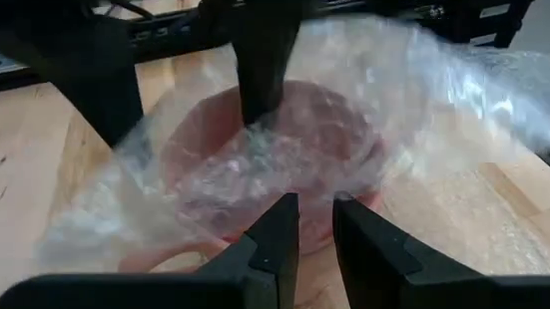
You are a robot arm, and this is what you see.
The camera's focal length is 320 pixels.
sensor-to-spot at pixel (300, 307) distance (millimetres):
172
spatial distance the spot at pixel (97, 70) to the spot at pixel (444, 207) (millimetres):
205
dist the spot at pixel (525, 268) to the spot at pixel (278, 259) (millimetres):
179
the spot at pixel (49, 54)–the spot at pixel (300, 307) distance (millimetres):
163
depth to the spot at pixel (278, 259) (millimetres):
64
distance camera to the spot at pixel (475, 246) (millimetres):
182
